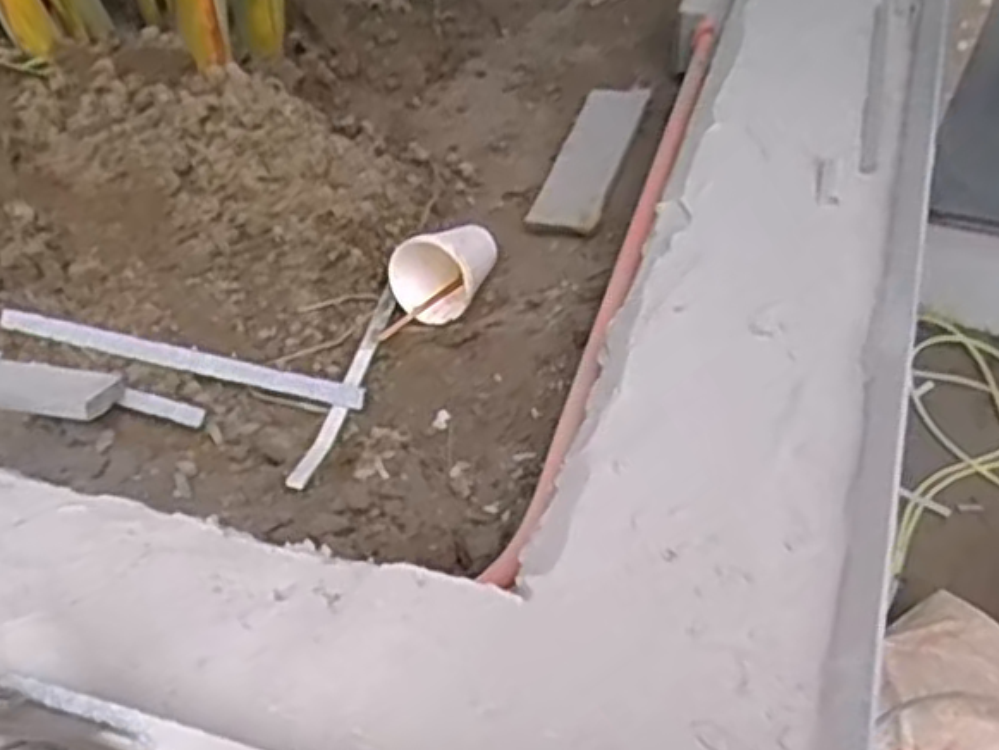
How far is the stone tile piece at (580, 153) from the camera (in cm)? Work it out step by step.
Edge pixels: (629, 89), (555, 232)
Real size ≈ 16.7 cm
Size in pixels = √((629 - 555)² + (232 - 89)²) = 161 px
Focal length ≈ 1030 px
Depth = focal length · real size / size in pixels = 1030 · 16.7 / 161 = 106.8 cm
